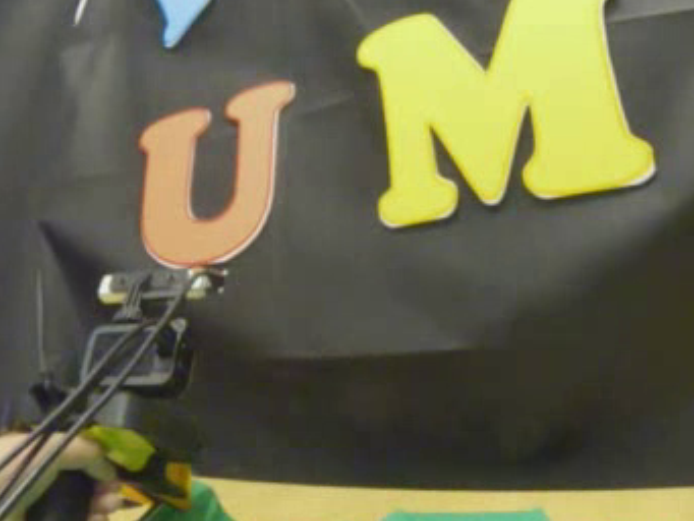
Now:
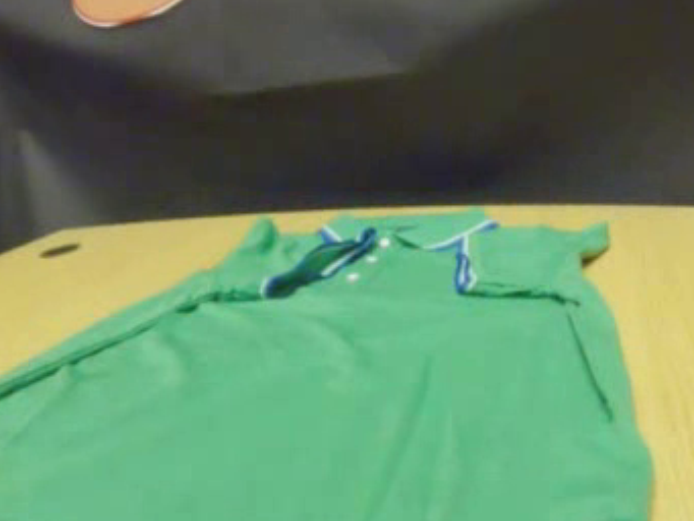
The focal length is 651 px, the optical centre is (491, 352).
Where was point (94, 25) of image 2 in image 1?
[165, 266]
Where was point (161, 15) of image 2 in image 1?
[229, 262]
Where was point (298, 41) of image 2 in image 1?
[362, 308]
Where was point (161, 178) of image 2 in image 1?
[237, 431]
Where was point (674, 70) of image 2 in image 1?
out of view
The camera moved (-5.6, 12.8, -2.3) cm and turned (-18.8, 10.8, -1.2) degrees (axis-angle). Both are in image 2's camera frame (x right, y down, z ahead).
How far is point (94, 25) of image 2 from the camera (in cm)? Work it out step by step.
Same point in image 1: (165, 266)
Lens distortion: too large to triangulate
Estimated depth ≈ 74.0 cm
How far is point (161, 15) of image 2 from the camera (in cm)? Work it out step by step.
Same point in image 1: (229, 262)
Lens distortion: too large to triangulate
Estimated depth ≈ 72.4 cm
